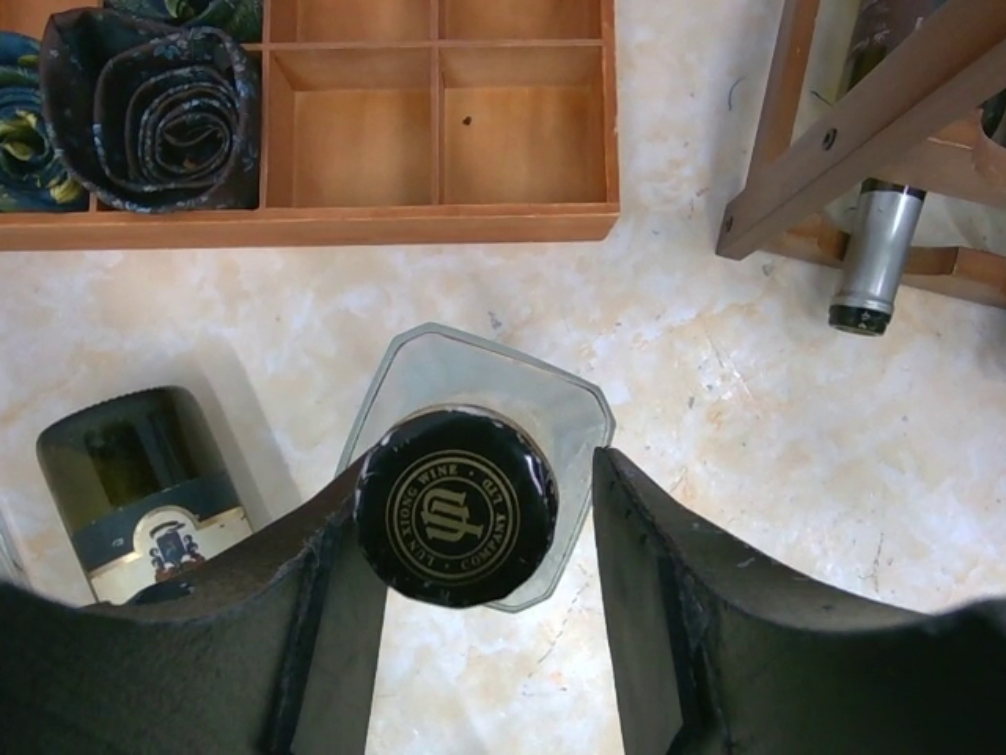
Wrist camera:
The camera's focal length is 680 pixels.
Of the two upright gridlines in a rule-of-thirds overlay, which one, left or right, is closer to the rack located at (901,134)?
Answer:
Right.
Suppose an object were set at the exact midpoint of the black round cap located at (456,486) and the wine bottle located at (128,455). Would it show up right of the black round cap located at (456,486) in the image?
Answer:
No.
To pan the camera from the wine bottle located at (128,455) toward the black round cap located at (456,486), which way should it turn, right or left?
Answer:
Right.
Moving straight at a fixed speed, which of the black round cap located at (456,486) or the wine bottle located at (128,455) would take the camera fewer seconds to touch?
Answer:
The black round cap.
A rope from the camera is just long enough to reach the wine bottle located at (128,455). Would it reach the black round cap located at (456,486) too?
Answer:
Yes.
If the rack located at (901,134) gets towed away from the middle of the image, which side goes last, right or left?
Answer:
Left.
